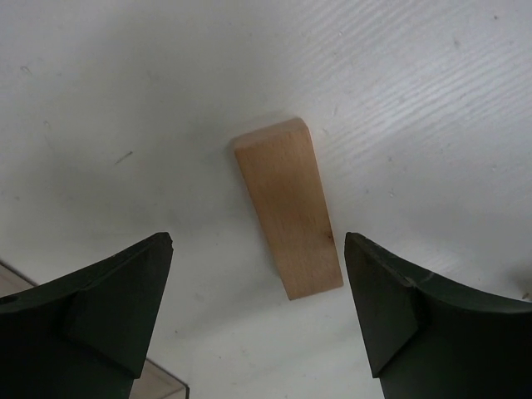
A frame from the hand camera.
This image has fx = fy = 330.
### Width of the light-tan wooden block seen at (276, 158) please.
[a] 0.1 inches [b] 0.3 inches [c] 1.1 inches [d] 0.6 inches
c

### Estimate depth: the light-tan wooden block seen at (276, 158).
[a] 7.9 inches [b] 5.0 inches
b

